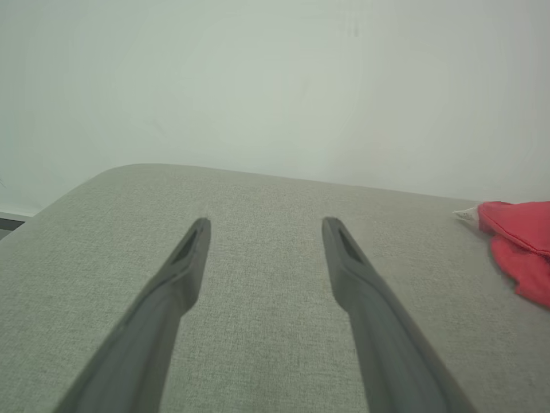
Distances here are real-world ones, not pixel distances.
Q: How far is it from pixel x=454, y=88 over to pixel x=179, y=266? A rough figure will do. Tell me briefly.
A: approx 69 centimeters
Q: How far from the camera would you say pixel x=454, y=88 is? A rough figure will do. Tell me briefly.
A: Its depth is about 58 centimeters.
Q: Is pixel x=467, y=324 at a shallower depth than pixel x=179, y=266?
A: no
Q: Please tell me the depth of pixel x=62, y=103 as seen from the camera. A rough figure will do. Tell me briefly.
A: Looks like 61 centimeters.
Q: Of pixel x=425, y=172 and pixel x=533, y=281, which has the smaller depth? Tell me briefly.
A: Closer: pixel x=533, y=281
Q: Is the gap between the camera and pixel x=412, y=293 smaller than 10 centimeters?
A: no
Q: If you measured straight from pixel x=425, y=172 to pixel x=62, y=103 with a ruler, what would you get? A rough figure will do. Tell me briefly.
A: 85 centimeters
